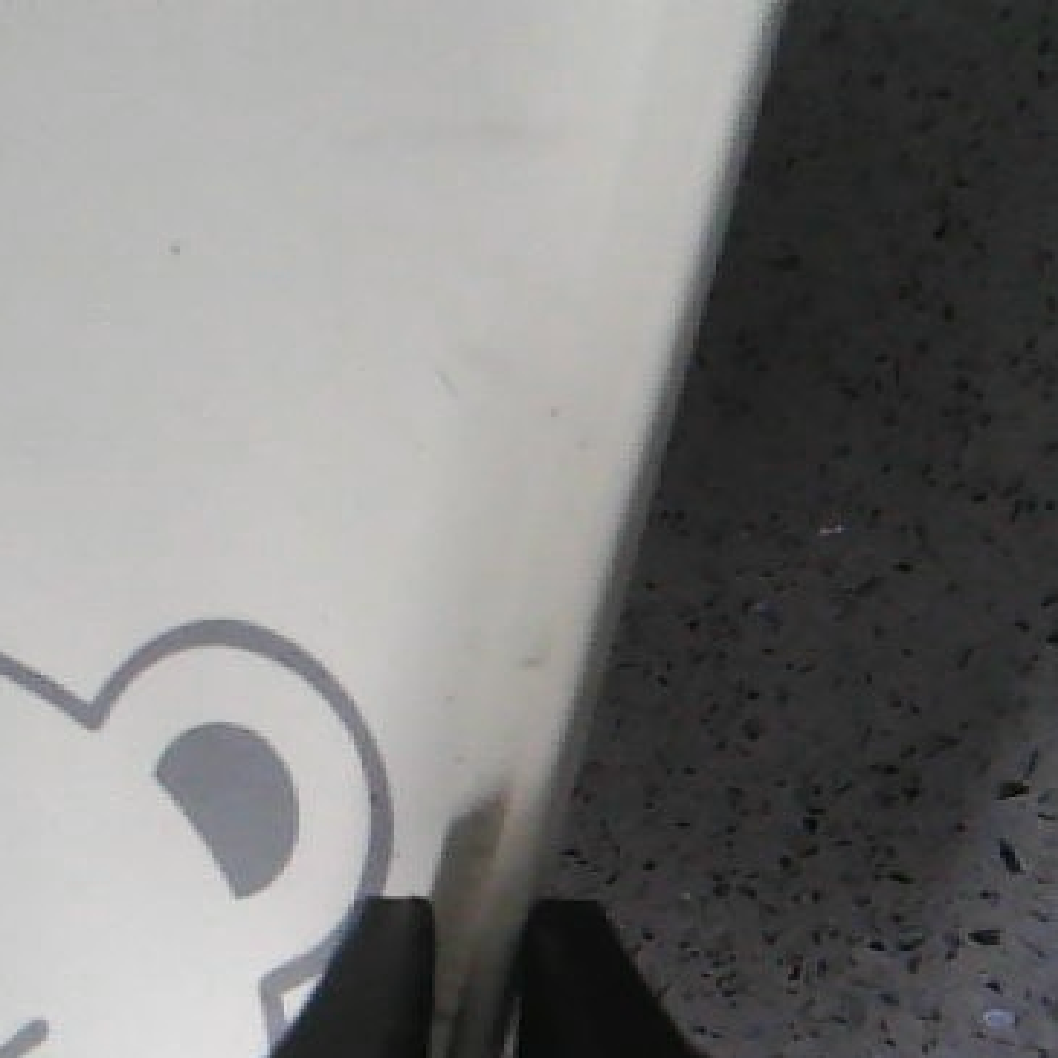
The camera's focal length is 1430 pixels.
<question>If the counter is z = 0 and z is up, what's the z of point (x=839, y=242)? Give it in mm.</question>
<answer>Its height is 0 mm.</answer>
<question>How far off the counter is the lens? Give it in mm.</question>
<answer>It's 204 mm up.</answer>
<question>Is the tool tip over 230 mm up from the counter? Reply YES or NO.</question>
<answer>NO</answer>
